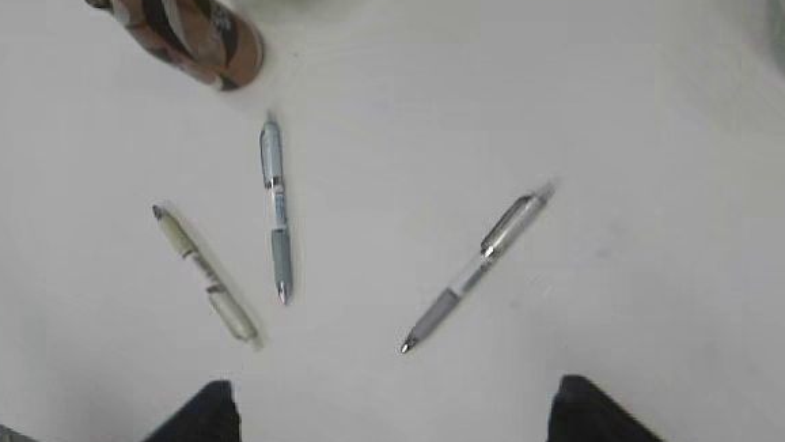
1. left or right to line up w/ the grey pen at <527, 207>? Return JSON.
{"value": "right"}
